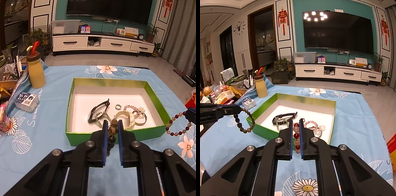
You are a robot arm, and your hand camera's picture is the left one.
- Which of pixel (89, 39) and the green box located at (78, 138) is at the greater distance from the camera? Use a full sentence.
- When pixel (89, 39) and the green box located at (78, 138) are compared by camera distance, the farther is pixel (89, 39).
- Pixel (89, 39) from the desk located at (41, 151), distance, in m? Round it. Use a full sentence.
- Taking depth into account, pixel (89, 39) and the desk located at (41, 151) are 1.9 m apart.
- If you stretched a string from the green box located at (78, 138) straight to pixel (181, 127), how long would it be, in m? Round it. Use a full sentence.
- Measured in 3D, the distance from the green box located at (78, 138) to pixel (181, 127) is 0.4 m.
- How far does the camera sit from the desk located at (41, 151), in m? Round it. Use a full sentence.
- In this image, the depth of the desk located at (41, 151) is roughly 0.2 m.
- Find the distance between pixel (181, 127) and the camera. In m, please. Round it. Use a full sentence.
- Pixel (181, 127) appears at a camera distance of 0.3 m.
